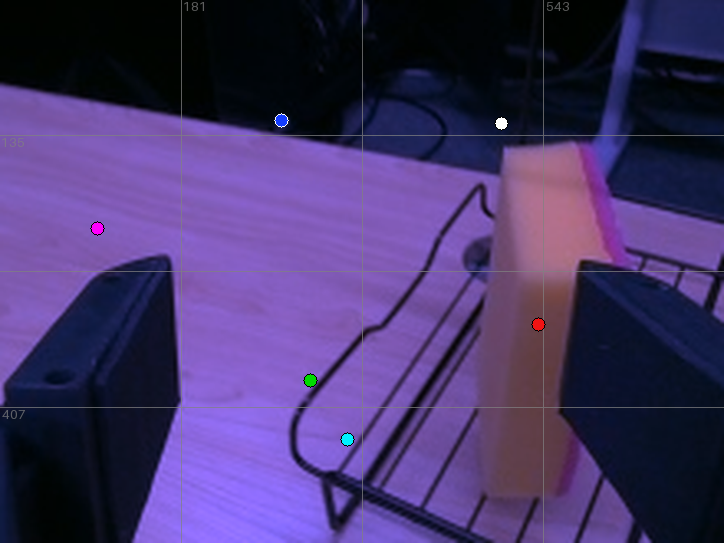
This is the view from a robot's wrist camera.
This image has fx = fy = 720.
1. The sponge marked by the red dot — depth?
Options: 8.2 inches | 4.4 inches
8.2 inches
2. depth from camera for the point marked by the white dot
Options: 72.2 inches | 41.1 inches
72.2 inches
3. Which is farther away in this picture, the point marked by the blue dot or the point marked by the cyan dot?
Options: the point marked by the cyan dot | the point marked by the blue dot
the point marked by the blue dot
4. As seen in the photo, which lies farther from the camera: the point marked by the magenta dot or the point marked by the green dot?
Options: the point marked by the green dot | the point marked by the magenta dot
the point marked by the magenta dot
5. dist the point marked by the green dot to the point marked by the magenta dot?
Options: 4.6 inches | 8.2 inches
8.2 inches
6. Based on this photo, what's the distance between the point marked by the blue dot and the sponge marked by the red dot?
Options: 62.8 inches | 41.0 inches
62.8 inches
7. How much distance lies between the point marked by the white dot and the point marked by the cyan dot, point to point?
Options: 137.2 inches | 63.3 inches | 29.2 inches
63.3 inches
